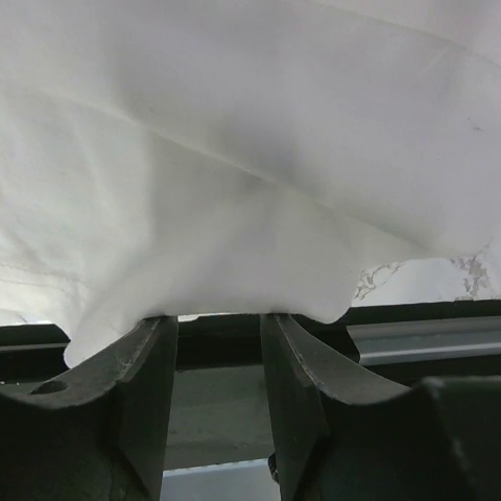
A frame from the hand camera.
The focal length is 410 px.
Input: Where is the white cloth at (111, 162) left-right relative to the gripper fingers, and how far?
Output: Left 1.2in.
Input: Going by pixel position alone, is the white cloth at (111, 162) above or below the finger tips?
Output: Above.
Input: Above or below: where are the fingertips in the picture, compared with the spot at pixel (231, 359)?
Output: Above.
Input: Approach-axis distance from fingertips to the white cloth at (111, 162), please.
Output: Approx. 0.6in.
